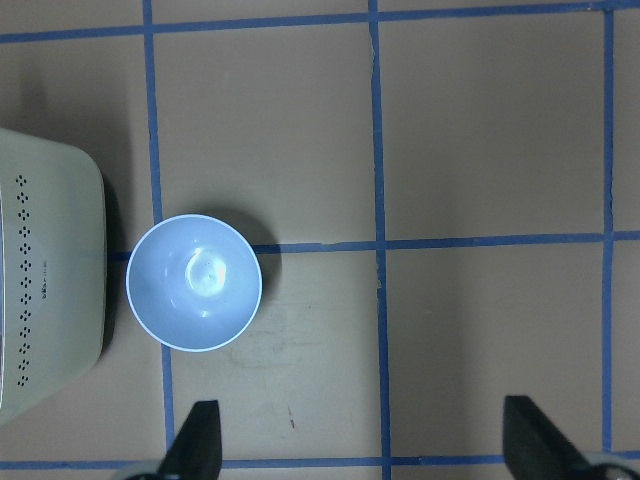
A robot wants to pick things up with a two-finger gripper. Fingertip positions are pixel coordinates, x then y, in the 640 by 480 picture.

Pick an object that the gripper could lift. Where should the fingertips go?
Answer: [[172, 210], [193, 259]]

